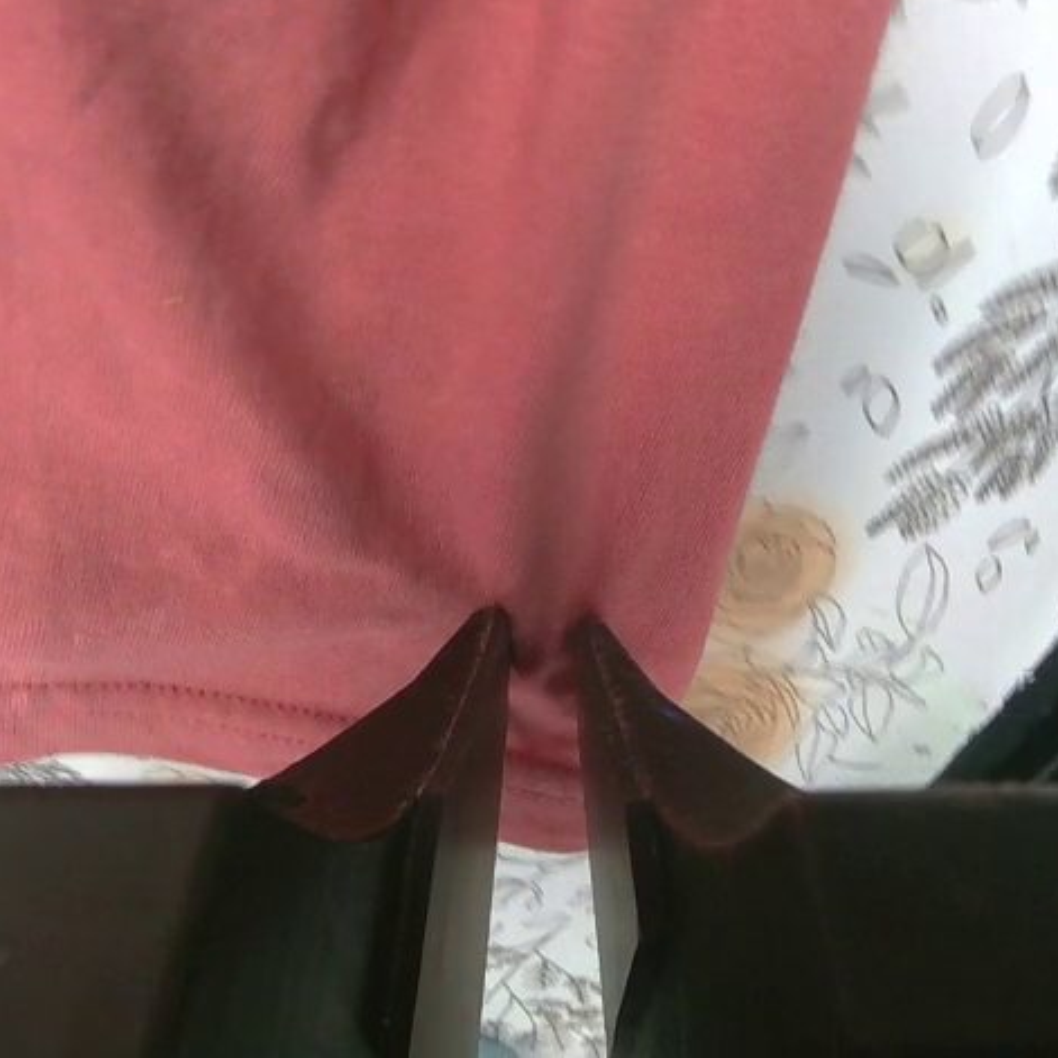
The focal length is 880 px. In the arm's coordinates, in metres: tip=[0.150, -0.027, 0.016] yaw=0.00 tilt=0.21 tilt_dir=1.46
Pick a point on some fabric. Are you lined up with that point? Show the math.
Fabric: pixel (304, 322)
Going straight down, the gripper lands at: (540, 633)
Error right in the image ≈ -0.032 m
Error up in the image ≈ 0.054 m
Image right, in the arm's axes = (cos(yaw), sin(yaw)) = (cos(0.00), sin(0.00)) = (1.000, 0.000)
Image up, in the arm's axes = (-sin(yaw), cos(yaw)) = (0.000, 1.000)
Move = error right · image right + error up · image up = -0.032 · (1.000, 0.000) + 0.054 · (0.000, 1.000) = (-0.032, 0.054) m
Goal = tip + move = (0.150, -0.027) + (-0.032, 0.054) = (0.118, 0.027) m
Distance to move = √((-0.032)² + 0.054²) = 0.063 m
Lined up (within 0.02 m)? 0.063 ≥ 0.02, so no
